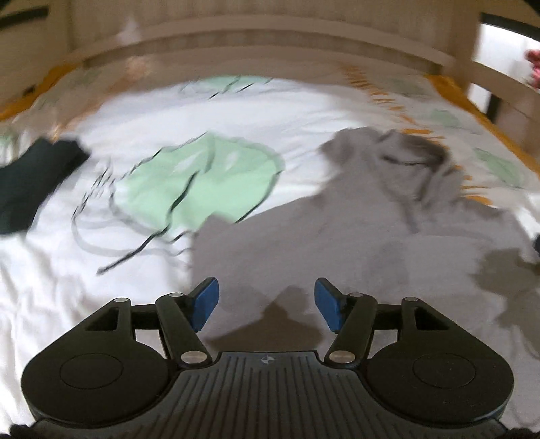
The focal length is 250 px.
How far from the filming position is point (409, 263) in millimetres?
202

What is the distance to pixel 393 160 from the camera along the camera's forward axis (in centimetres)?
32.5

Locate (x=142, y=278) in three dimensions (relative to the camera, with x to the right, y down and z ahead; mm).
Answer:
(-104, 45, 192)

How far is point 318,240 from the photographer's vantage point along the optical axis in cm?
22.1

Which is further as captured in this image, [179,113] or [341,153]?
[179,113]

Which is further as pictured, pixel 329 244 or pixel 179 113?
pixel 179 113

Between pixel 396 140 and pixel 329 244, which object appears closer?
pixel 329 244

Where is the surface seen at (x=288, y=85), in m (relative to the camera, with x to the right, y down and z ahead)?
(0.054, -0.347, 0.556)

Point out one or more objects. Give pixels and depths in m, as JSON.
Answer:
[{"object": "grey sweater", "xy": [371, 243], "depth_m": 0.217}]

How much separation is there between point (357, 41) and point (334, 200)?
0.924 meters

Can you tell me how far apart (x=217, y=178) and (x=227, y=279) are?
141 mm

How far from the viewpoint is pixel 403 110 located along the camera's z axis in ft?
1.734

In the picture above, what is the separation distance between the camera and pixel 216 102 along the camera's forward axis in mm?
465

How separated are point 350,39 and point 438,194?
864 millimetres

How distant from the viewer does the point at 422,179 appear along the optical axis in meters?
0.286

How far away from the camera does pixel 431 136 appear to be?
41.1 cm

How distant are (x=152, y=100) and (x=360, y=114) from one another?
49.7 cm

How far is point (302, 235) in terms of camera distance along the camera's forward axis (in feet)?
0.740
